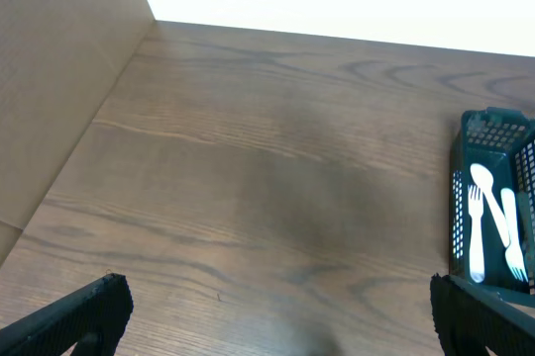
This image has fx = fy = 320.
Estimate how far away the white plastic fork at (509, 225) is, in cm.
52.2
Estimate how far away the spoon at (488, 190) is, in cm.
52.4
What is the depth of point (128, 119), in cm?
68.4
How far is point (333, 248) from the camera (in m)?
0.521
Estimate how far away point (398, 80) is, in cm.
68.0
